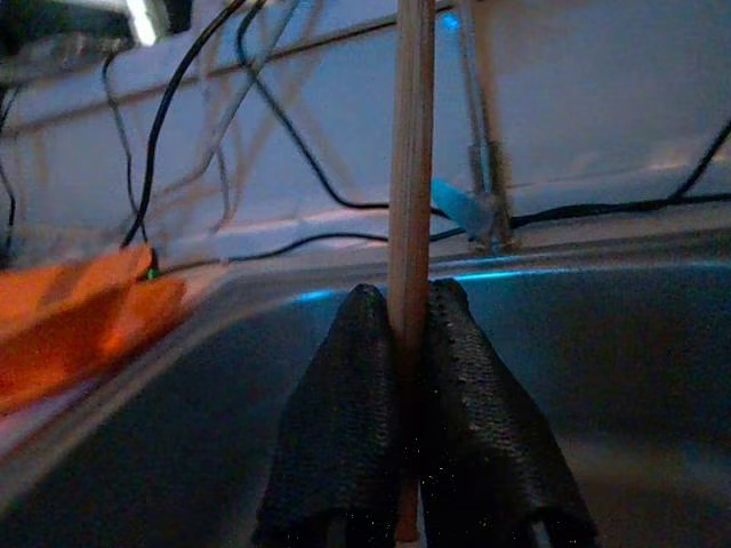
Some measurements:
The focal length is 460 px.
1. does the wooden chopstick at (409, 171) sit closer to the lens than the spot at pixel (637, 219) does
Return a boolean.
True
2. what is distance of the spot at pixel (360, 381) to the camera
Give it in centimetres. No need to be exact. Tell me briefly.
Roughly 6 centimetres from the viewpoint.
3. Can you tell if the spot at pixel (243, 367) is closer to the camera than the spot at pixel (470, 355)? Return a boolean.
False
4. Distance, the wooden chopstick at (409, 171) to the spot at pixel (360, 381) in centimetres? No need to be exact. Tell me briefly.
approx 4 centimetres
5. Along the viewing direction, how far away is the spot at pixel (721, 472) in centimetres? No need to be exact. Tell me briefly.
32 centimetres.
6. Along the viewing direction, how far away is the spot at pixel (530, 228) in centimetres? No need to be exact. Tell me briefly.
About 40 centimetres.
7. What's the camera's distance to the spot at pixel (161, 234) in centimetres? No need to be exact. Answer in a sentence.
I'd estimate 54 centimetres.
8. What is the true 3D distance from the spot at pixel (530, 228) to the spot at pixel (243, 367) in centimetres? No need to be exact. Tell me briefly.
Somewhere around 27 centimetres.
